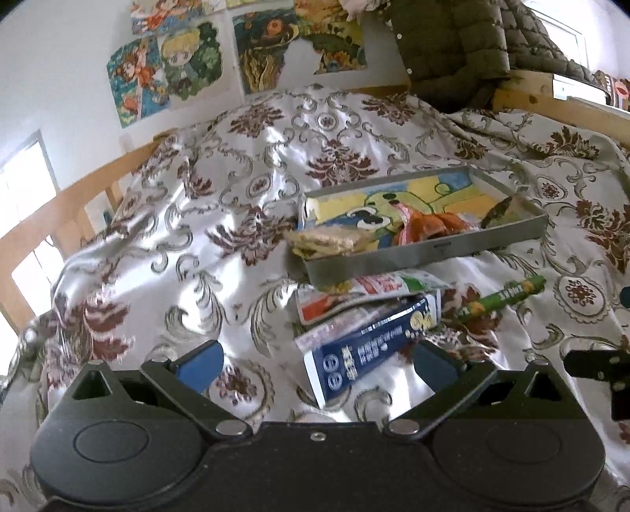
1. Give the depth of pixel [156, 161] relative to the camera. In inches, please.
About 29.6 inches from the camera.
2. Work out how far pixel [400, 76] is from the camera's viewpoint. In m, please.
1.084 metres or so.
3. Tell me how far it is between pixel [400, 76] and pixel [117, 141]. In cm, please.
Straight line: 130.2 centimetres.
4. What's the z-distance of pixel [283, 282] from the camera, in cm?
Looks like 34.5 centimetres.
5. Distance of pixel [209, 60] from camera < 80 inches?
yes
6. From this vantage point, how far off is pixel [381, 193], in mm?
544 millimetres, roughly.
